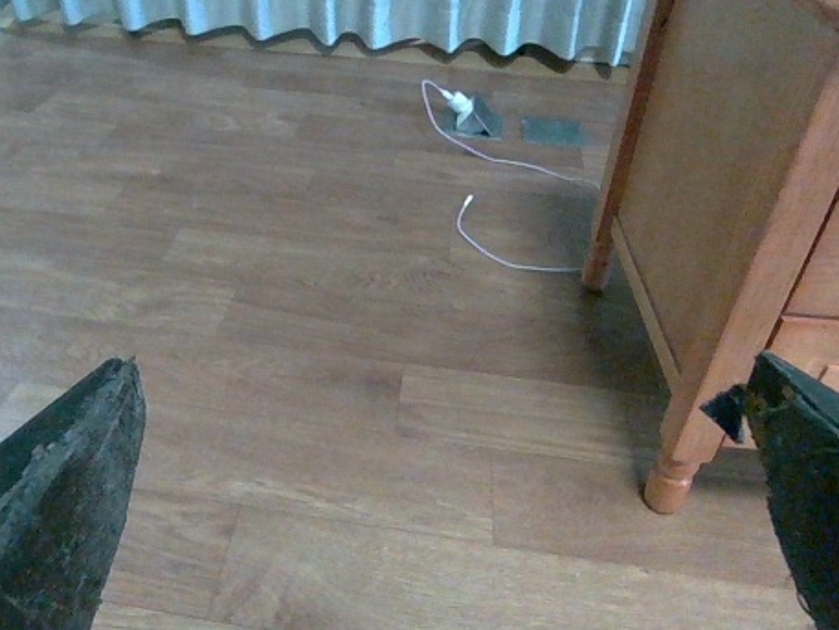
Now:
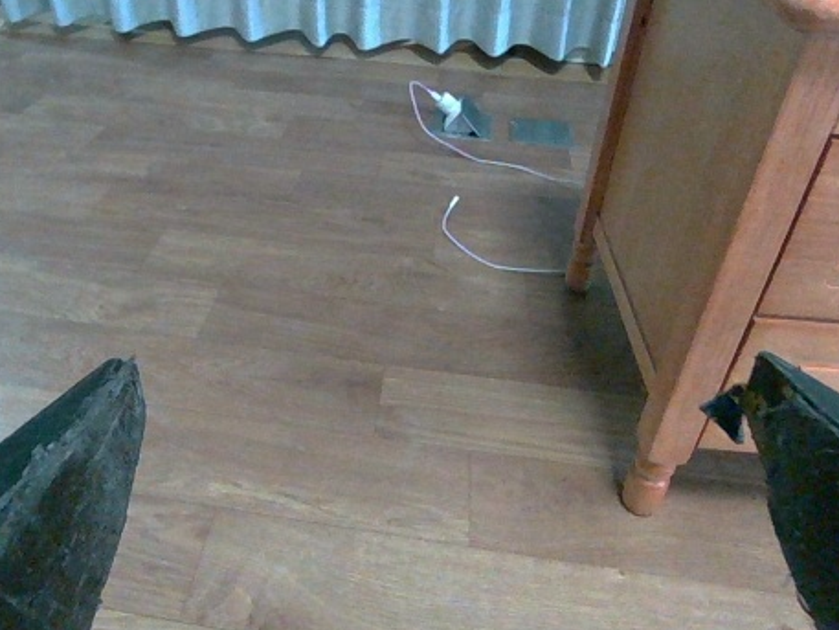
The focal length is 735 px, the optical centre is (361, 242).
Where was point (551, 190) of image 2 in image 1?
[565, 189]
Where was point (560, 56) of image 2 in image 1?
[570, 55]
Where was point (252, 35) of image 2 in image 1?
[261, 34]
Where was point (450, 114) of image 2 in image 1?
[462, 113]
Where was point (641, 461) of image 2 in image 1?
[664, 460]
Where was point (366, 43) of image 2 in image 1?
[375, 41]
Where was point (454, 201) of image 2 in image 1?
[468, 200]
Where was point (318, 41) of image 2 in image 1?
[327, 40]
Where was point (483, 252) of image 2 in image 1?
[499, 251]
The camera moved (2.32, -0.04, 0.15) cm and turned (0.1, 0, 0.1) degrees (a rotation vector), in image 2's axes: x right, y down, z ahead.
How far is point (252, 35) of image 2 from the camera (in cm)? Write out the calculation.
Match in image 1: (261, 34)
Lens distortion: small
With the camera's turn undone = (261, 34) rotated by (-0.1, 0, -0.1) degrees = (261, 36)
Shift in x = 261 − 252 = 9 px, too small to triangulate
Depth by eye ≈ 178.2 cm
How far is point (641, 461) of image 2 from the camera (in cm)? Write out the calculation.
Match in image 1: (664, 460)
Lens distortion: small
With the camera's turn undone = (664, 460) rotated by (-0.1, 0, -0.1) degrees = (665, 461)
Shift in x = 665 − 641 = 24 px
Pixels from centre = 665 − 361 = 304 px
Depth = (focal length × move right − pixels from centre × move ahead) ÷ shift = (735 × 2.32 − 304 × 0.15) ÷ 24 = (1705.2 − 45.6) ÷ 24 = 1659.6 ÷ 24 = 69.1 cm
